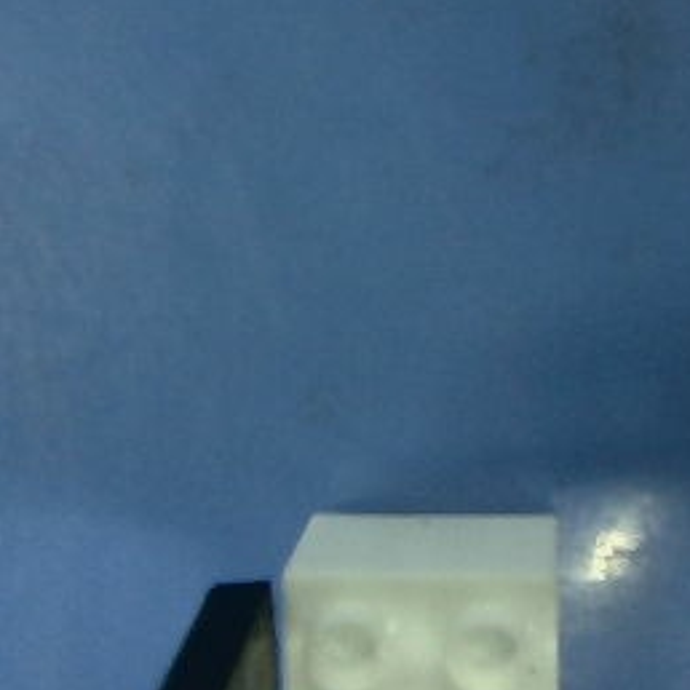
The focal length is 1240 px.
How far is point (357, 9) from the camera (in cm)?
16.3
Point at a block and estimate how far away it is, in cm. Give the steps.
Pixel: (418, 648)
Opposite edges: (282, 657), (557, 657)
Apparent size = 557 - 282 = 275 px
Actual size ≈ 3.3 cm
Distance = focal length · actual size / apparent size = 1240 · 3.3 / 275 = 14.9 cm
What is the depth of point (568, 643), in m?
0.170
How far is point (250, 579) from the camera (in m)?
0.171
